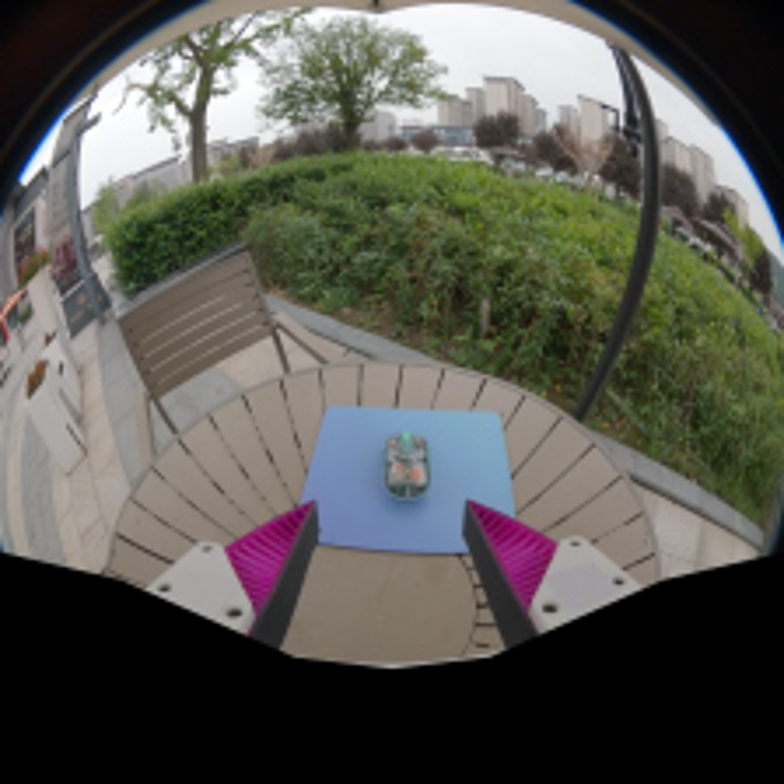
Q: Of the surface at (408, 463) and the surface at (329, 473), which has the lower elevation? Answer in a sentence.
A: The surface at (329, 473) is lower.
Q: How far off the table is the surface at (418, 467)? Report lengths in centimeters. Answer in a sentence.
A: It's 2.9 cm up.
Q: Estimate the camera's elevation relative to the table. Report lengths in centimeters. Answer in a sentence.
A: It's 34.3 cm up.
